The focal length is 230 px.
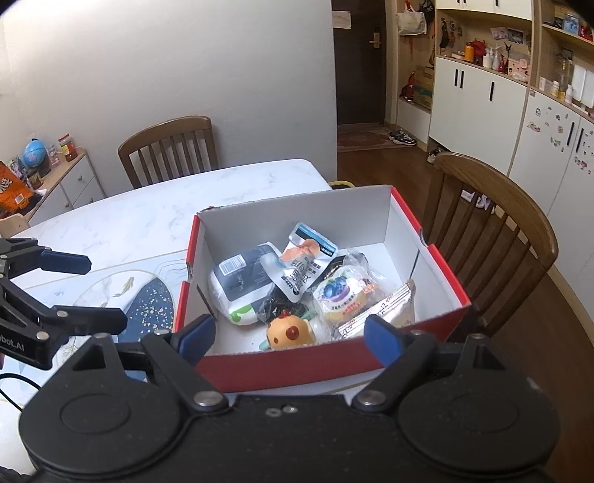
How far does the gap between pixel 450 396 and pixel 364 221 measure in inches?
12.70

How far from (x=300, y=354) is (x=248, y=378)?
65mm

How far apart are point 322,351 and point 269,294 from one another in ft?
0.371

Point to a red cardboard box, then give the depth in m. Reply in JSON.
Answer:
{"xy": [297, 364], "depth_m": 0.186}

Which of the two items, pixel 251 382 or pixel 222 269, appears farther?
pixel 222 269

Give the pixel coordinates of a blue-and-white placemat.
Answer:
(122, 292)

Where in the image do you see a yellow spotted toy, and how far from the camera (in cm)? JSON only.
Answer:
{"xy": [289, 333], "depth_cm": 20.9}

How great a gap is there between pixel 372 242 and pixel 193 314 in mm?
291

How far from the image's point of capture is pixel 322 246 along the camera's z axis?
0.339 metres

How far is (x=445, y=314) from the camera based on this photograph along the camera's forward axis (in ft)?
0.569

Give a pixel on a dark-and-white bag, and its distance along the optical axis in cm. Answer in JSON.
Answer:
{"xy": [237, 286], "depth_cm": 27.2}

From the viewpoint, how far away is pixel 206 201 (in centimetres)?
48.0

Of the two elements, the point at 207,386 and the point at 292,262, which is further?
the point at 292,262

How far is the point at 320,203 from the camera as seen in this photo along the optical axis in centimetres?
32.6

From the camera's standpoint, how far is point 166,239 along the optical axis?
39.4 centimetres

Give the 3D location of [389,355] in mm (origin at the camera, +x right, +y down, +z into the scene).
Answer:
(44, 49, 94)

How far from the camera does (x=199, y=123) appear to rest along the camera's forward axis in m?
0.836

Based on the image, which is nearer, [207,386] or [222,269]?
[207,386]

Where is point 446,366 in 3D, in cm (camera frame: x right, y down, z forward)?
(6.4, 4.9, 7.2)

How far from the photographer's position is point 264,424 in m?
0.046

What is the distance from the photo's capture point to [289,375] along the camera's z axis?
0.202 meters
